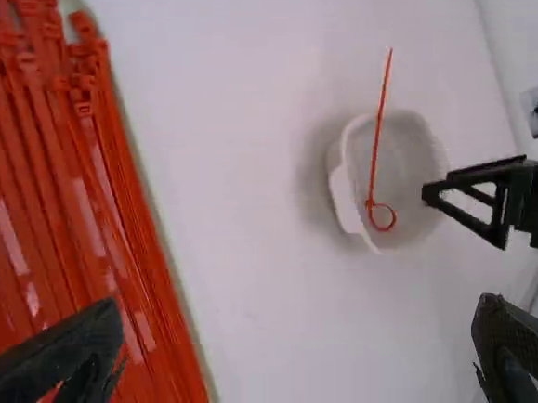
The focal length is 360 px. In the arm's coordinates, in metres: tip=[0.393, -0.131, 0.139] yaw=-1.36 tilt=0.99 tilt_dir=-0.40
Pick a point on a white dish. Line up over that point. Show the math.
White dish: at (343, 201)
Going straight down, the gripper lands at: (114, 305)
Gap right in the picture ≈ 0.165 m
Gap up in the picture ≈ 0.083 m
Picture right, in the arm's axes = (cos(yaw), sin(yaw)) = (cos(-1.36), sin(-1.36)) = (0.209, -0.978)
Picture up, in the arm's axes = (-sin(yaw), cos(yaw)) = (0.978, 0.209)
Move = gap right × picture right + gap up × picture up = 0.165 × (0.209, -0.978) + 0.083 × (0.978, 0.209) = (0.116, -0.144) m
New position = tip + move = (0.393, -0.131) + (0.116, -0.144) = (0.509, -0.275) m
Distance to move = √(0.116² + (-0.144)²) = 0.185 m
Lined up before the move (within 0.02 m)? 0.185 ≥ 0.02, so no
